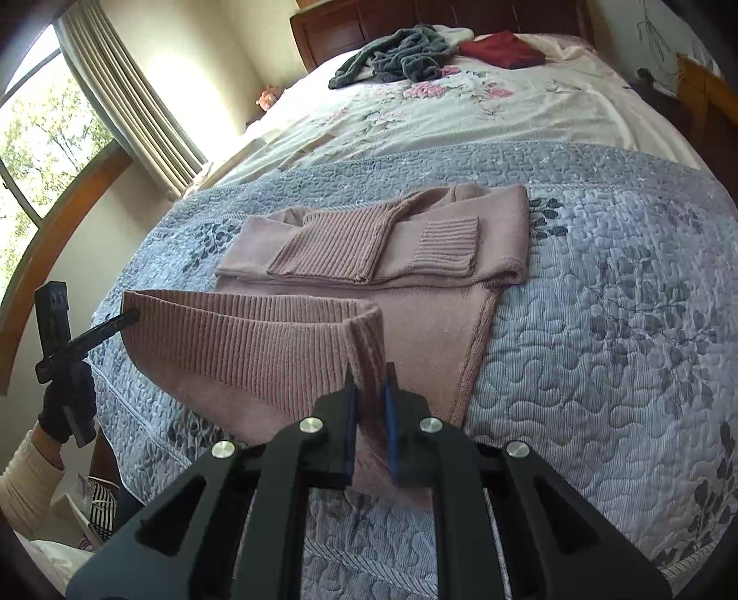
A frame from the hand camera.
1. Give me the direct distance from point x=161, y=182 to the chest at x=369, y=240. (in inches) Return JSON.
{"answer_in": 55.7}
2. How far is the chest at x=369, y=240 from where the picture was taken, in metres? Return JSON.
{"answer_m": 0.378}
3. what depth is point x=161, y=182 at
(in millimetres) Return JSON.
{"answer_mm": 1083}
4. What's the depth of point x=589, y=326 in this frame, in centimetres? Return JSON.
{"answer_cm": 20.5}
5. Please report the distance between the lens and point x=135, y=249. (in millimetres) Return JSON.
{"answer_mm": 1113}
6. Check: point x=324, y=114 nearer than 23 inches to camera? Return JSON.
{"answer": false}
